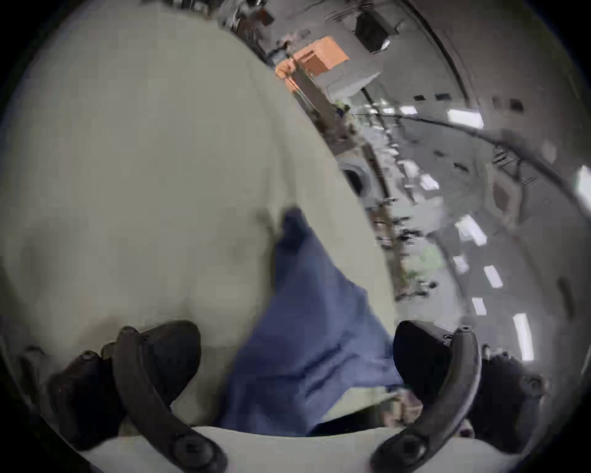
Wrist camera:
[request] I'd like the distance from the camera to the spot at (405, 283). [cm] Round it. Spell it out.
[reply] Two hundred seventeen centimetres.
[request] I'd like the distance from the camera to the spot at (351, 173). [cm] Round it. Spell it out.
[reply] One hundred forty-four centimetres.
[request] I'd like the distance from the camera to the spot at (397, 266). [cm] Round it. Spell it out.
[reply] One hundred ninety-nine centimetres.
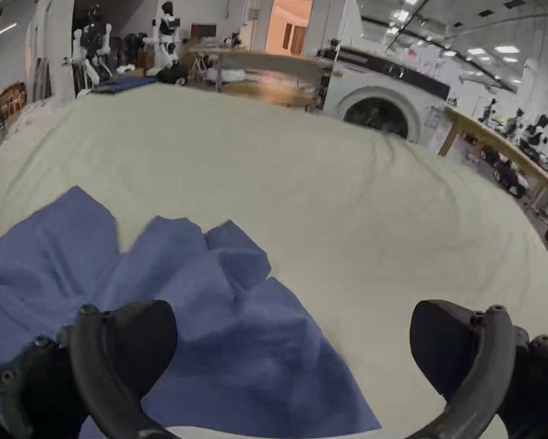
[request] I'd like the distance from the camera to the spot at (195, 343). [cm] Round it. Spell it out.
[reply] Thirteen centimetres.
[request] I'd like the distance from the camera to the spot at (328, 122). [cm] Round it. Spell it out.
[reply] Fifty-seven centimetres.
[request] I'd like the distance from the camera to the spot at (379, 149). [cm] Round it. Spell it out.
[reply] Forty-six centimetres.
